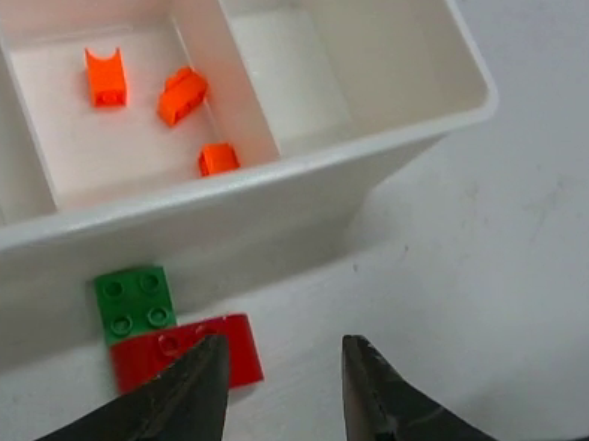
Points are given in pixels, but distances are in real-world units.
Can you measure pixel (114, 20) to pixel (183, 384)? -> About 0.248 m apart.
How far does the camera sit from pixel (114, 20)? -> 0.305 m, roughly.
how far away is pixel (181, 169) from pixel (498, 265) -> About 0.184 m, straight-line.
What's the distance between pixel (223, 361) and pixel (159, 175)? -> I get 0.167 m.
Pixel (76, 313) — depth? -> Pixel (76, 313) sits about 0.261 m away.
Which one is more in the foreground, pixel (181, 169) or pixel (223, 361)? -> Pixel (223, 361), I think.
Which one is less deep in the scene, pixel (498, 265) or pixel (183, 384)? -> Pixel (183, 384), I think.
